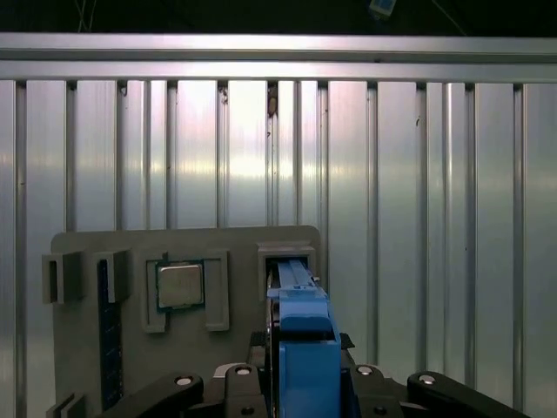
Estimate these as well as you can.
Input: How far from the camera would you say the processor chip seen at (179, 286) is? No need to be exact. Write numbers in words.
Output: Ten inches.
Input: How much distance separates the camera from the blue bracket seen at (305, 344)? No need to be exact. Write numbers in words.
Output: Five inches.
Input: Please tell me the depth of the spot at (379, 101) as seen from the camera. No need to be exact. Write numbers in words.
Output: Eleven inches.
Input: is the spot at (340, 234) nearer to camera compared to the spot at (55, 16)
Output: Yes.
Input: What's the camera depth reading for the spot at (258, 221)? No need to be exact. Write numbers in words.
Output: Eleven inches.
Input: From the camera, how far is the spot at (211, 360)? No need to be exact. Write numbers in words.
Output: Ten inches.
